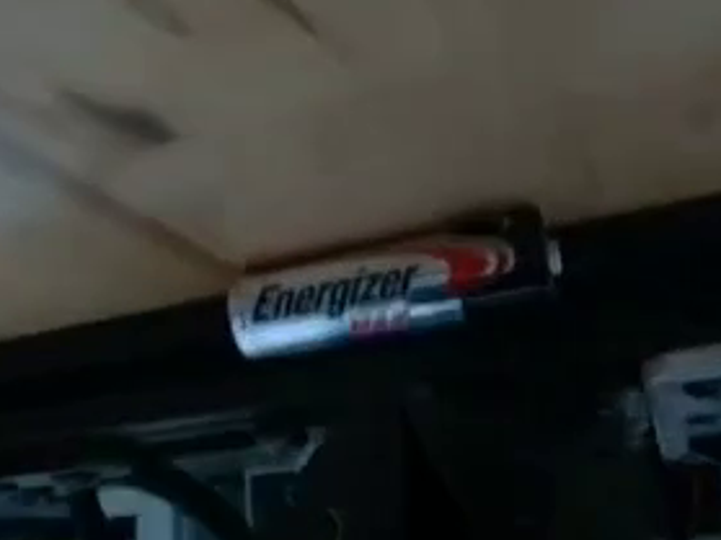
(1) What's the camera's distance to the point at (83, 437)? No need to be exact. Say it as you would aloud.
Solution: fifteen centimetres
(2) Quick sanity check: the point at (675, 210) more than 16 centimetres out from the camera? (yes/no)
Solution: no
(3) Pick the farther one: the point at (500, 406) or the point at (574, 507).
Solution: the point at (500, 406)
